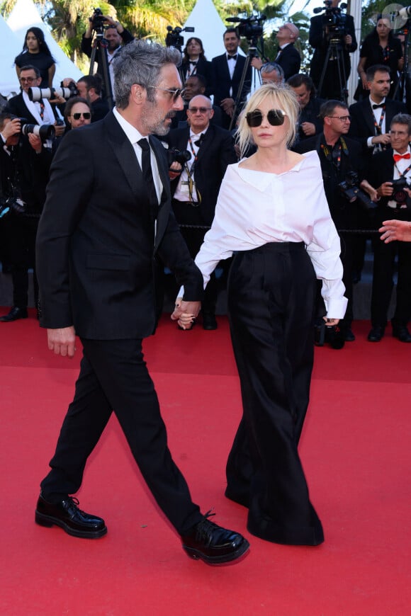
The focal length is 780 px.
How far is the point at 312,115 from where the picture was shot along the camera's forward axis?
7172mm

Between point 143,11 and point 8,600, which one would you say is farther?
point 143,11

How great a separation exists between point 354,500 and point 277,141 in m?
1.57

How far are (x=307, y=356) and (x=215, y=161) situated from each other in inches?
152

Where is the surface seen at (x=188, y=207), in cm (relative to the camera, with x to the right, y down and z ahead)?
(-15, -89, 688)

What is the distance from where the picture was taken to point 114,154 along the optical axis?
263 cm

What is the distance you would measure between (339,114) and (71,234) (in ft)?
13.4

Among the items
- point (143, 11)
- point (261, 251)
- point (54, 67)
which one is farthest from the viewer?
point (143, 11)

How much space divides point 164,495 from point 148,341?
12.3ft

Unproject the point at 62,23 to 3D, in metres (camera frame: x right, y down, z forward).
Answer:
(-4.48, -8.88, 24.22)

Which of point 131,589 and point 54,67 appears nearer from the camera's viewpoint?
point 131,589

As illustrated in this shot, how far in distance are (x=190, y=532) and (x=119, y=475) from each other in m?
0.96

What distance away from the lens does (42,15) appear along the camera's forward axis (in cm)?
2427

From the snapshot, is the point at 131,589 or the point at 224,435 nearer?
the point at 131,589

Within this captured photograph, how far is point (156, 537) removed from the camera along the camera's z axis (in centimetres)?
303

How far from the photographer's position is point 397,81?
28.6ft

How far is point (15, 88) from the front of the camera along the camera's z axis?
11430mm

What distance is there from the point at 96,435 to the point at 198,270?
75 centimetres

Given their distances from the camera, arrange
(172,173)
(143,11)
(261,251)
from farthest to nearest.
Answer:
(143,11)
(172,173)
(261,251)

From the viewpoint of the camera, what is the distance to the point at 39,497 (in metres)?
3.11

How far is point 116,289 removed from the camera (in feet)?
8.76

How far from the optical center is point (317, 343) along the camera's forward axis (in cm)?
638

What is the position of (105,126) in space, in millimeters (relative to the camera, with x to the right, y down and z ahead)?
(-343, -627, 2676)
